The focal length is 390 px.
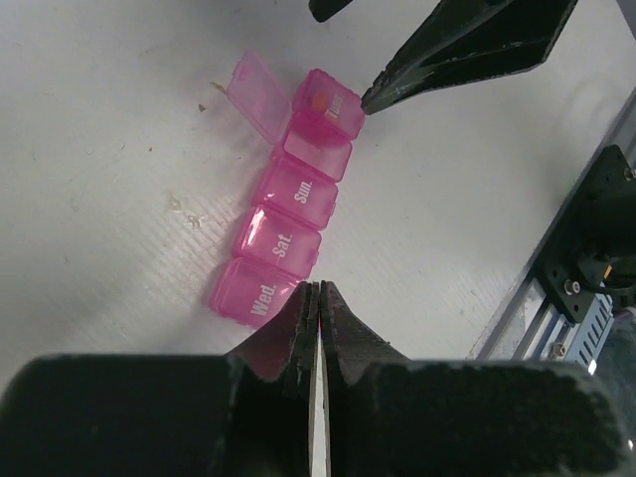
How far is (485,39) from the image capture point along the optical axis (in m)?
0.153

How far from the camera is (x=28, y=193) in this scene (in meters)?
0.163

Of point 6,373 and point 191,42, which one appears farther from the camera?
point 191,42

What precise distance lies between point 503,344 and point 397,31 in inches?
9.66

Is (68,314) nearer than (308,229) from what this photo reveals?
Yes

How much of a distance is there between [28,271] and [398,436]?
0.182 meters

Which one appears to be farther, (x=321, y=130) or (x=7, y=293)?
(x=321, y=130)

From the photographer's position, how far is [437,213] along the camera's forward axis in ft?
0.900

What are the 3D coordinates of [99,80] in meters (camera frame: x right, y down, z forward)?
(-0.103, -0.076, 0.181)

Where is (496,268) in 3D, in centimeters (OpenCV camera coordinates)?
(13.6, 2.0, 29.7)

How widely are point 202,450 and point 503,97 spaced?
0.367 m

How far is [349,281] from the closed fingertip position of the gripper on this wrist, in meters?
0.086

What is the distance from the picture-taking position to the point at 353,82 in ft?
0.828

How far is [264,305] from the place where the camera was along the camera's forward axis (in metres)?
0.181

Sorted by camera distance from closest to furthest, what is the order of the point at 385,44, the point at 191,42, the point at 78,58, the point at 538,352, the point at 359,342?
1. the point at 359,342
2. the point at 78,58
3. the point at 191,42
4. the point at 385,44
5. the point at 538,352

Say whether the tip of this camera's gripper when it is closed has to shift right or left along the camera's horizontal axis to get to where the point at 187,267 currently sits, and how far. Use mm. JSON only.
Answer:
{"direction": "left", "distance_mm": 64}

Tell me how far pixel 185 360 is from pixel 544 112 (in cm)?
40.8

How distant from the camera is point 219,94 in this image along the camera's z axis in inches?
8.21

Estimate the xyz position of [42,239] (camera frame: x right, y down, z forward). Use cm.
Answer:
(-11.7, -0.1, 16.4)

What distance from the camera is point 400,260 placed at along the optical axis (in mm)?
254

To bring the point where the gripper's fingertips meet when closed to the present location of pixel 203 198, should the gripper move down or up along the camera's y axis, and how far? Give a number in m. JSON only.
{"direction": "up", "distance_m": 0.040}

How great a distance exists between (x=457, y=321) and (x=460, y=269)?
37 millimetres

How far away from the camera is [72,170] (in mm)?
172

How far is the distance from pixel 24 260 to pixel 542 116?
0.397m

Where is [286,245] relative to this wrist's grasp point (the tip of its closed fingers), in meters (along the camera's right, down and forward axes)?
(-0.016, -0.016, 0.043)

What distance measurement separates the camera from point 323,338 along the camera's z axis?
3.57 inches

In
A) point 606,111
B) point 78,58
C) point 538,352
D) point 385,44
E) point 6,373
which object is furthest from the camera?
point 606,111
